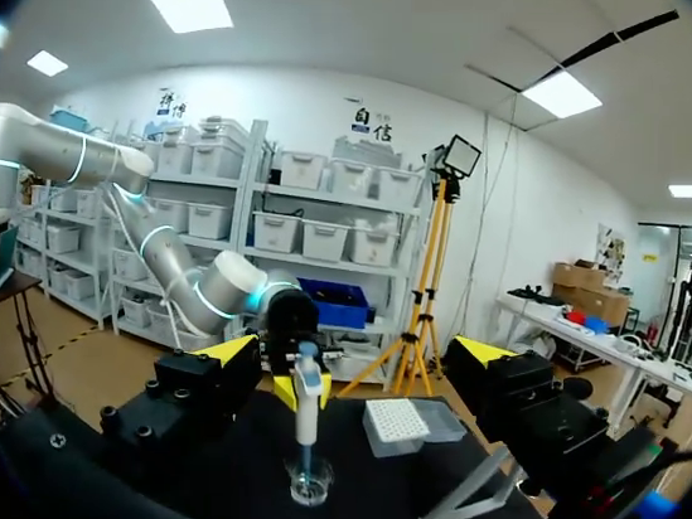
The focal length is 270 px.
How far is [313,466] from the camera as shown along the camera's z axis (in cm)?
31.2

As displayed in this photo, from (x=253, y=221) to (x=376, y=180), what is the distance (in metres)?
0.913

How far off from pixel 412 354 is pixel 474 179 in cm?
172.1

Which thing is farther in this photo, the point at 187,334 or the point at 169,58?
the point at 169,58

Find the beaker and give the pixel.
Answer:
(310, 481)

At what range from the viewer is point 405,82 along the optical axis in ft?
6.740

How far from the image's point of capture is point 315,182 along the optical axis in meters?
1.626

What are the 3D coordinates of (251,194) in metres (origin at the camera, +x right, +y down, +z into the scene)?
(-0.608, -0.409, 1.593)

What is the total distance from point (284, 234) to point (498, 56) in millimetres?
2038

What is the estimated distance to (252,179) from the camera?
158.1 cm

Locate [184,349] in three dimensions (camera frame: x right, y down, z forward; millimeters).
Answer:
(-1130, 640, 1538)

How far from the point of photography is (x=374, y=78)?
206.0 cm

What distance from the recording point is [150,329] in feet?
5.560

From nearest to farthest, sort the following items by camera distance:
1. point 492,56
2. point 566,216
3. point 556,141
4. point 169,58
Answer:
point 492,56 < point 169,58 < point 556,141 < point 566,216

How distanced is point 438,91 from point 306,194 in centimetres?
171.8

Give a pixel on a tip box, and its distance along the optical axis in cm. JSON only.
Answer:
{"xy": [400, 420], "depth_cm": 46.7}

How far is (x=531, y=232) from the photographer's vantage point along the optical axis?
2.453 metres

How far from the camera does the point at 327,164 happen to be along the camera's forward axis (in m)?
1.600

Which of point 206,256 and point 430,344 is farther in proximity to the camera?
point 430,344
